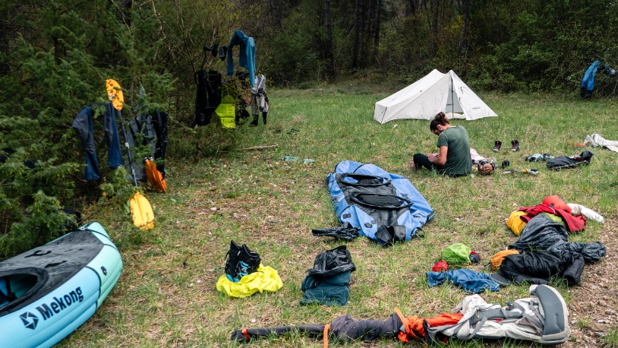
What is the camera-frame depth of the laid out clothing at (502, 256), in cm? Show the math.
Edges: (491, 269), (515, 249)
Real size across the view ≈ 30.1 cm
Size in pixels = √((515 - 491)² + (269 - 249)²) = 31 px
Focal length ≈ 470 px
Distance = focal length × real size / size in pixels = 470 × 30.1 / 31 = 456.4 cm
